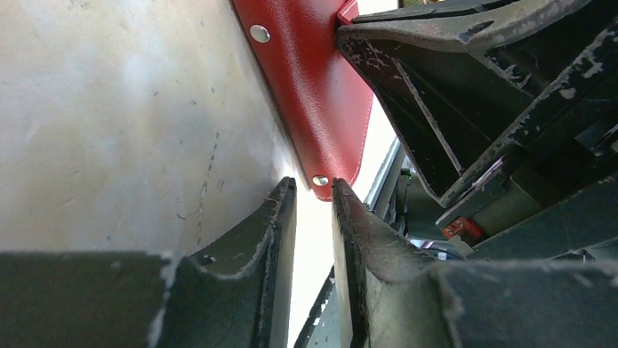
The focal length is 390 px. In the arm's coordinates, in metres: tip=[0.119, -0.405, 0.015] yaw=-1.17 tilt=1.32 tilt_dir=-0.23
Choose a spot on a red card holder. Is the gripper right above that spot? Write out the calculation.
Red card holder: at (292, 4)
Where the gripper would land: (311, 184)
Gap right in the picture ~ -0.028 m
Gap up in the picture ~ 0.060 m
Picture right, in the arm's axes = (cos(yaw), sin(yaw)) = (cos(-1.17), sin(-1.17)) = (0.390, -0.921)
Picture up, in the arm's axes = (-sin(yaw), cos(yaw)) = (0.921, 0.390)
Move = gap right * picture right + gap up * picture up = -0.028 * (0.390, -0.921) + 0.060 * (0.921, 0.390) = (0.044, 0.049) m
Goal = tip + move = (0.119, -0.405) + (0.044, 0.049) = (0.163, -0.356) m
Length of the move = sqrt(0.044**2 + 0.049**2) = 0.066 m
Lined up (within 0.02 m)? 0.066 >= 0.02, so no
